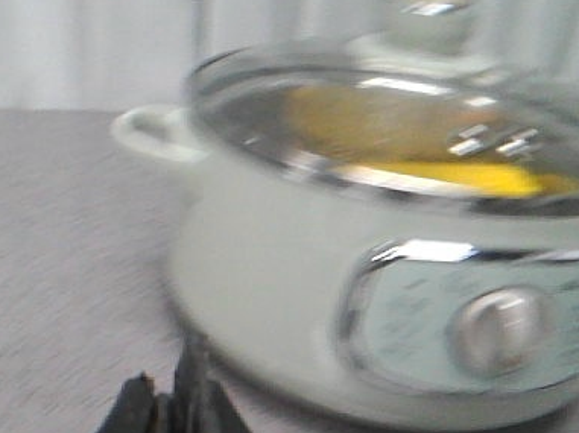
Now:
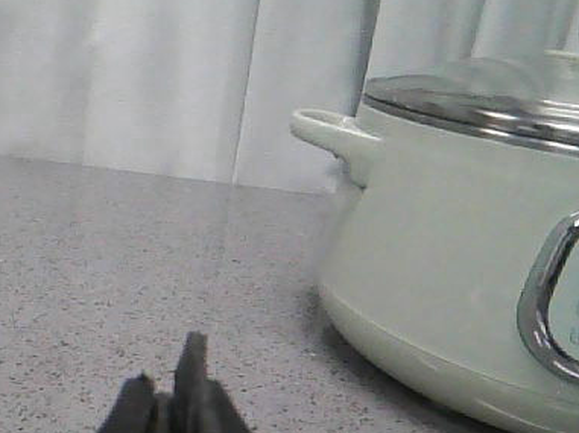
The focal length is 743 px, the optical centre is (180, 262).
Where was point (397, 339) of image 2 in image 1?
[238, 348]
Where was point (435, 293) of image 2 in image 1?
[265, 312]
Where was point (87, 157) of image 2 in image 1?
out of view
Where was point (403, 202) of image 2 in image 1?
[231, 228]
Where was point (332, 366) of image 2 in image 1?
hidden
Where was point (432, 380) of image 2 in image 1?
[270, 382]
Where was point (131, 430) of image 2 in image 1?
on the gripper
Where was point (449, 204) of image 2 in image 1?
[269, 236]
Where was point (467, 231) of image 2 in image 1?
[287, 262]
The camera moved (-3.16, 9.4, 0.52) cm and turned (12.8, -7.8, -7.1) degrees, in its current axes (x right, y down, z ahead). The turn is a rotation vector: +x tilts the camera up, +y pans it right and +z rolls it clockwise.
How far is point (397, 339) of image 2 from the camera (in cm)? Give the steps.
Same point in image 1: (238, 348)
Lens distortion: small
Without the rotation = (238, 348) rotated by (-12.8, 7.8, 7.1) degrees = (325, 541)
Parallax in y = 541 − 339 = 202 px
Pixels from centre = 541 − 262 = 279 px
Depth = (focal length × move down − pixels from centre × move ahead) ÷ parallax = (743 × 9.4 − 279 × 0.52) ÷ 202 = (6984.2 − 145.08) ÷ 202 = 6839.12 ÷ 202 = 33.9 cm
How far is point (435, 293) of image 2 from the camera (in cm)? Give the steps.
Same point in image 1: (265, 312)
Lens distortion: small
Without the rotation = (265, 312) rotated by (-12.8, 7.8, 7.1) degrees = (358, 505)
Parallax in y = 505 − 293 = 212 px
Pixels from centre = 505 − 262 = 243 px
Depth = (focal length × move down − pixels from centre × move ahead) ÷ parallax = (743 × 9.4 − 243 × 0.52) ÷ 212 = (6984.2 − 126.36) ÷ 212 = 6857.84 ÷ 212 = 32.3 cm
